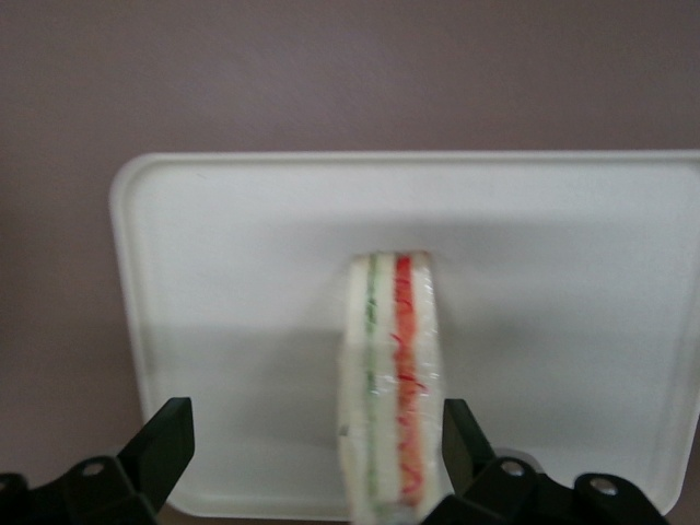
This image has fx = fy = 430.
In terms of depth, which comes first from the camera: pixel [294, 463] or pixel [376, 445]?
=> pixel [376, 445]
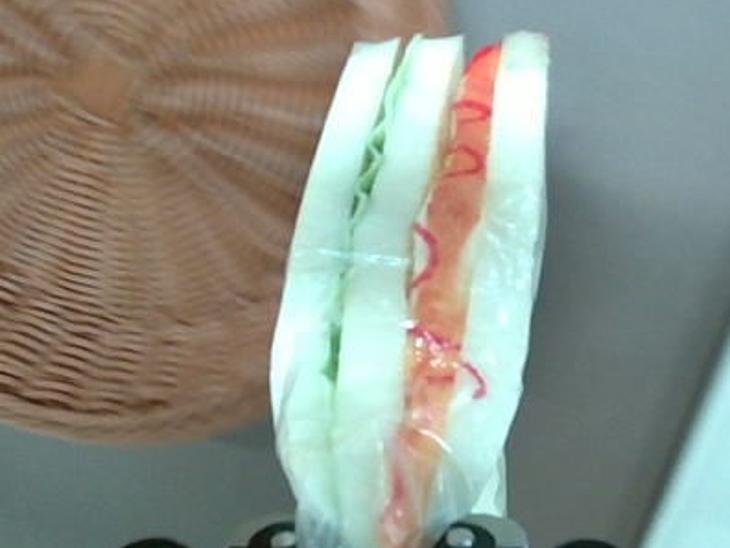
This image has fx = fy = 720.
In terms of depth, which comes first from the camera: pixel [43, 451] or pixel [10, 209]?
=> pixel [10, 209]
